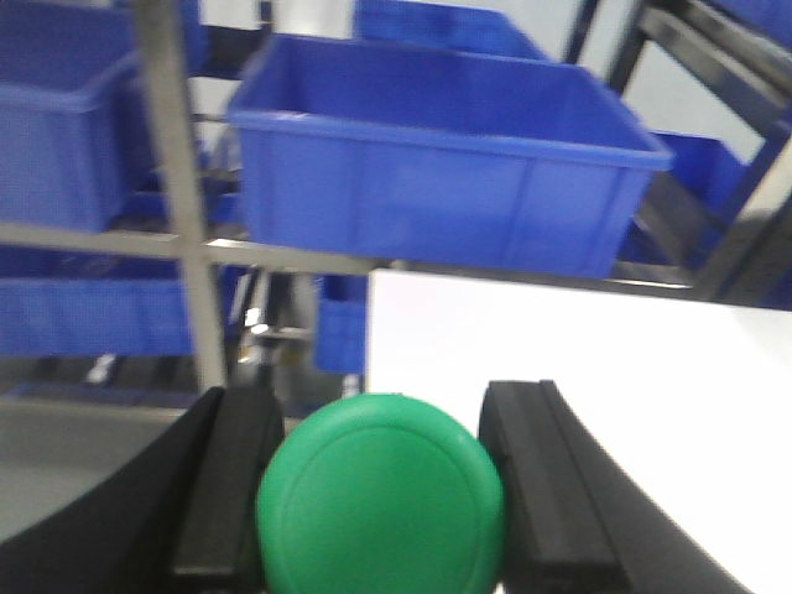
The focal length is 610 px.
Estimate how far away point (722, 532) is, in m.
0.498
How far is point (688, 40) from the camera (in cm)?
102.5
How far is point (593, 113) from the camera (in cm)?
84.6
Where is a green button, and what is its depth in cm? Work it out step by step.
Location: (381, 494)
Edges: (259, 493), (503, 493)
Size in the image = 503 − 259 = 244 px
Physical size ≈ 3.7 cm
Distance from the camera = focal length × physical size ÷ size in the image = 610 × 3.7 ÷ 244 = 9.2 cm
